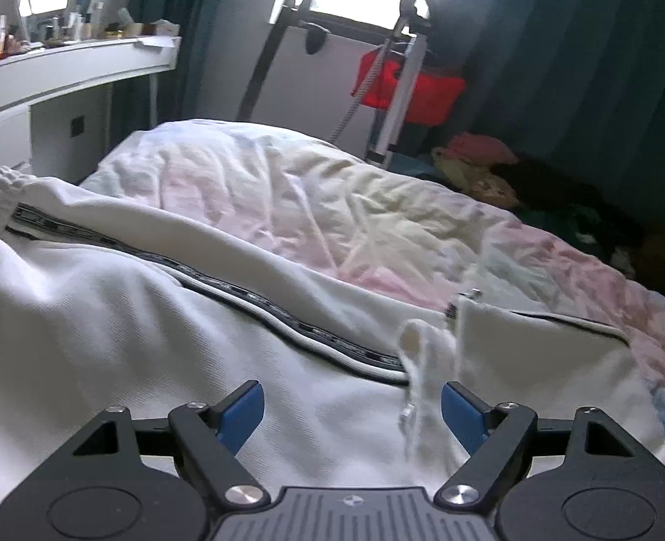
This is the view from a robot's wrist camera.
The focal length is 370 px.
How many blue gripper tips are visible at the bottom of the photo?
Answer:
Two
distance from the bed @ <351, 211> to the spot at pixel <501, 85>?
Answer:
About 1.25 meters.
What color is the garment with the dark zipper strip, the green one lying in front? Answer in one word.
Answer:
White
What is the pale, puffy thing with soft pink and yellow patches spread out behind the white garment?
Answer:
A quilt or duvet
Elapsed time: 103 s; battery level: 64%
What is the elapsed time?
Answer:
103 s
